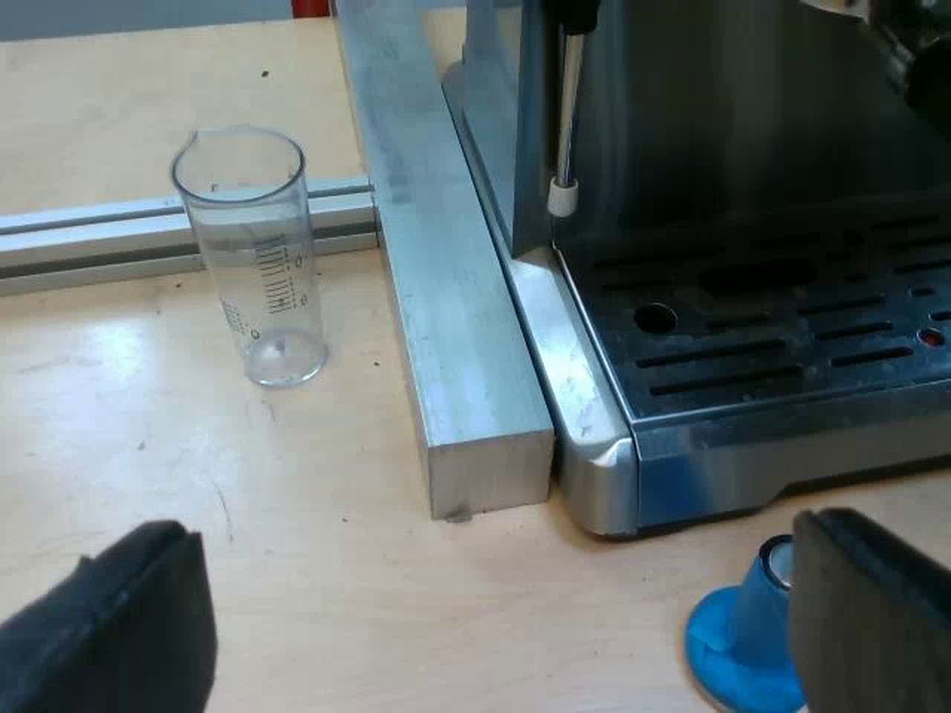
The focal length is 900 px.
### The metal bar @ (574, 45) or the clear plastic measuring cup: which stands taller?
metal bar

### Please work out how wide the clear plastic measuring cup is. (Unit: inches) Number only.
1.7

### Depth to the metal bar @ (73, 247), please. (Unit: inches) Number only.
18.3

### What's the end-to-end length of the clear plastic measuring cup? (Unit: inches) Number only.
4.7

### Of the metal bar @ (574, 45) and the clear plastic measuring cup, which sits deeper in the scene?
clear plastic measuring cup

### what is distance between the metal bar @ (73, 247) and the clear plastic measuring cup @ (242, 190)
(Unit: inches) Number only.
4.9

